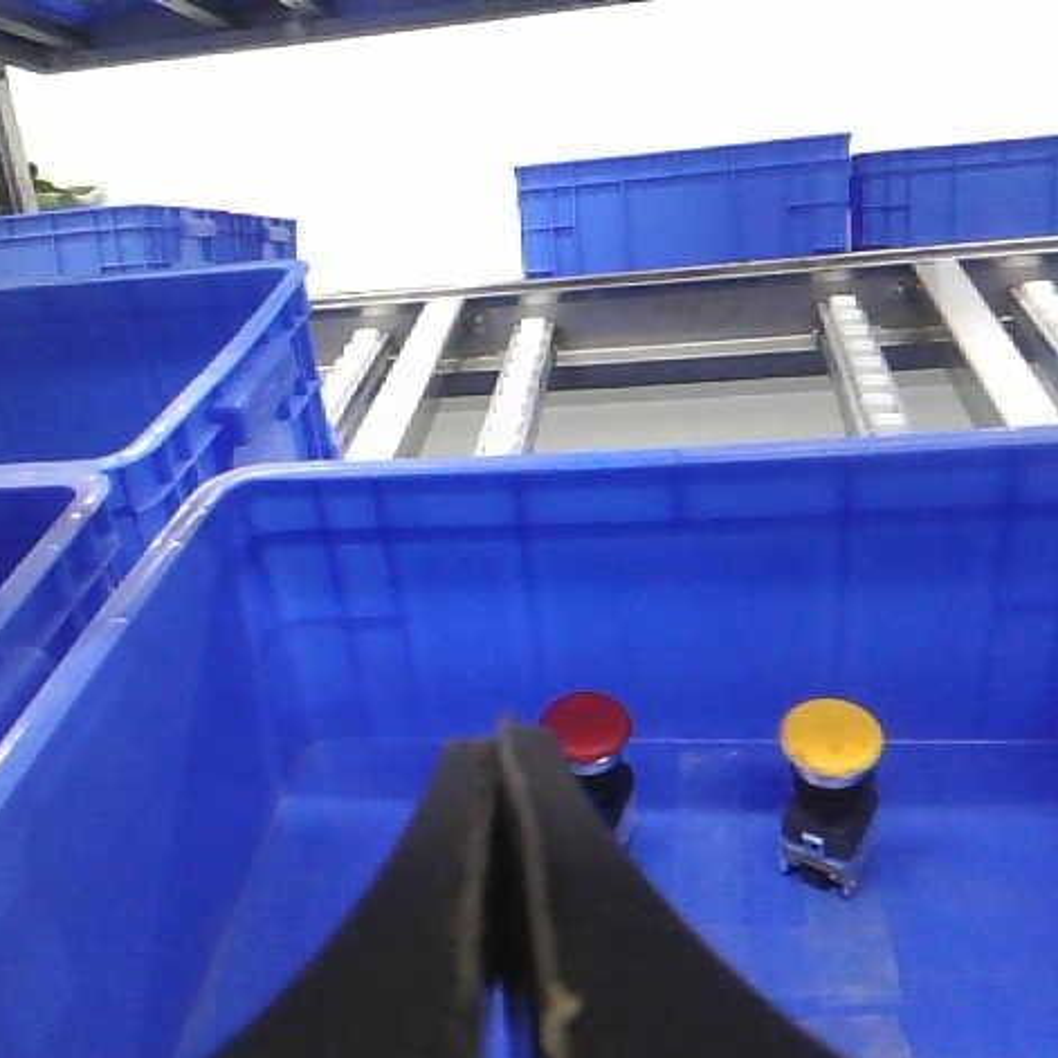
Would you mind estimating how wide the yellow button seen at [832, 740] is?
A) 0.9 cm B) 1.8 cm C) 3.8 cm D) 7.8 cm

C

